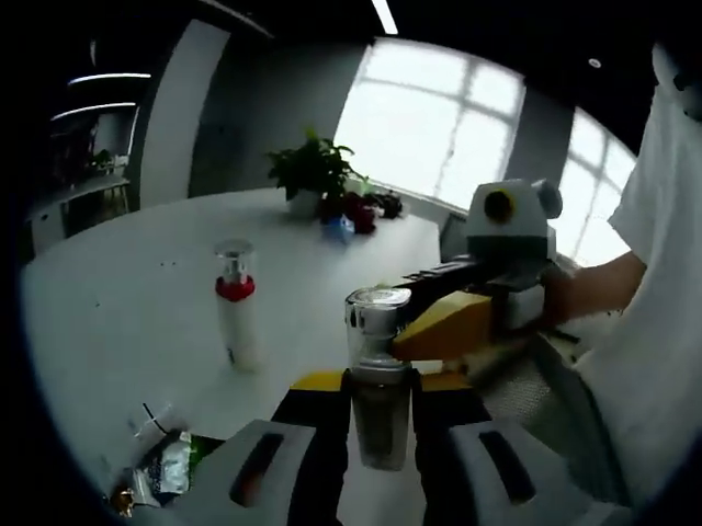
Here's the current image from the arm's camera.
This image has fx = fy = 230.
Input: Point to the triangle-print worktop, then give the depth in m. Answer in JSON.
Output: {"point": null, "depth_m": null}
Input: Can you tell how far the red-collared pump bottle is from the camera (m)? Answer in JSON.
Output: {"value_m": 0.20}
Input: What's the 3D distance pixel (457,115) to pixel (361,134) (m)? Answer in JSON.
Output: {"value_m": 0.96}
Input: Tell me the distance from the viewpoint to pixel (227,140). In m, please. Answer in JSON.
Output: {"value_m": 2.11}
